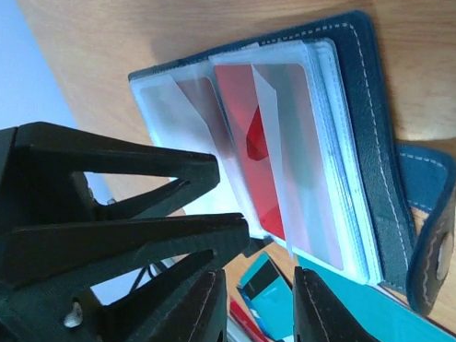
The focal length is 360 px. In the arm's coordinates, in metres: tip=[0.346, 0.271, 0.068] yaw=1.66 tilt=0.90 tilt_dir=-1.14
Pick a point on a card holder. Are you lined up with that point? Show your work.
Card holder: pixel (348, 29)
Where the gripper would land, going straight down: (376, 198)
Error right in the picture ≈ -0.022 m
Error up in the picture ≈ 0.050 m
Picture right, in the arm's axes = (cos(yaw), sin(yaw)) = (cos(1.66), sin(1.66)) = (-0.089, 0.996)
Picture up, in the arm's axes = (-sin(yaw), cos(yaw)) = (-0.996, -0.089)
Move = error right × picture right + error up × picture up = -0.022 × (-0.089, 0.996) + 0.050 × (-0.996, -0.089) = (-0.048, -0.026) m
Goal = tip + move = (0.346, 0.271) + (-0.048, -0.026) = (0.298, 0.245) m
Length of the move = √((-0.048)² + (-0.026)²) = 0.055 m
Lined up (within 0.02 m)? 0.055 ≥ 0.02, so no
